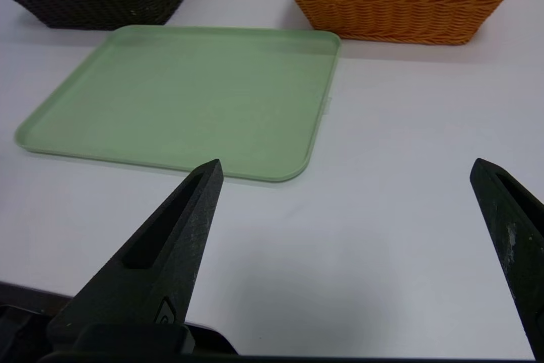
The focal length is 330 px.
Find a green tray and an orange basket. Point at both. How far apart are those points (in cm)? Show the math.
Green tray: at (184, 96), depth ≈ 43.3 cm
Orange basket: at (427, 21), depth ≈ 41.8 cm
Offset across the image ≈ 33.2 cm
Depth offset = 43.3 - 41.8 = 1.5 cm
Straight-line distance = √(offset across the image² + depth offset²) = √(33.2² + 1.5²) = 33.2 cm
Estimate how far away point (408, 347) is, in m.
0.245
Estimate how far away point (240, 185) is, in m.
0.344
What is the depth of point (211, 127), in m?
0.395
